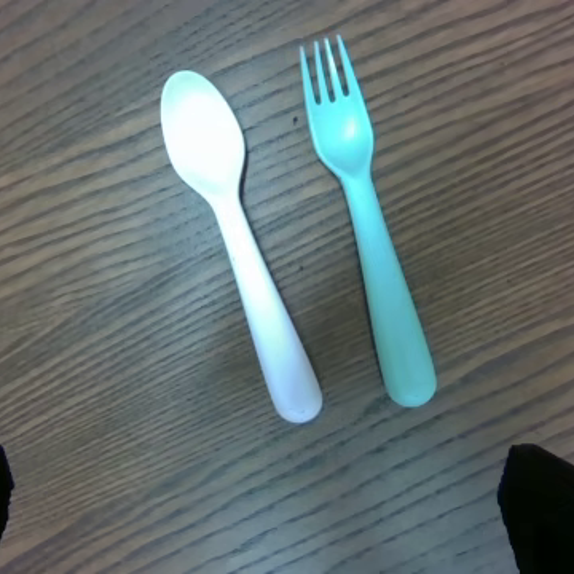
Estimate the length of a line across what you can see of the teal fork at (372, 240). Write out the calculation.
True span ≈ 16.3 cm
Opposite edges: (315, 41), (419, 403)
Span in pixels = sqrt((419 - 315)^2 + (403 - 41)^2) = 377 px
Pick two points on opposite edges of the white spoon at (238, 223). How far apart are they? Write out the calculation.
True span ≈ 15.9 cm
Opposite edges: (175, 73), (318, 412)
Span in pixels = sqrt((318 - 175)^2 + (412 - 73)^2) = 368 px
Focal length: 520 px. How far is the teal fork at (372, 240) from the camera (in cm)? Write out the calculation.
Depth = focal length * true span / span in pixels = 520 * 16.3 / 377 = 22.5 cm
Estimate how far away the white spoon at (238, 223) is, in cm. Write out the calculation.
Depth = focal length * true span / span in pixels = 520 * 15.9 / 368 = 22.5 cm
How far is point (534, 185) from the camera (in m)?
0.219
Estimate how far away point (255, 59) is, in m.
0.224
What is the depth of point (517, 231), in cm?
22.2
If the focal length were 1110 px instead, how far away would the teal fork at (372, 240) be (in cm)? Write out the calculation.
Depth = focal length * true span / span in pixels = 1110 * 16.3 / 377 = 48.0 cm
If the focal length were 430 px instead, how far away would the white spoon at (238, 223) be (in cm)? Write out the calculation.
Depth = focal length * true span / span in pixels = 430 * 15.9 / 368 = 18.6 cm
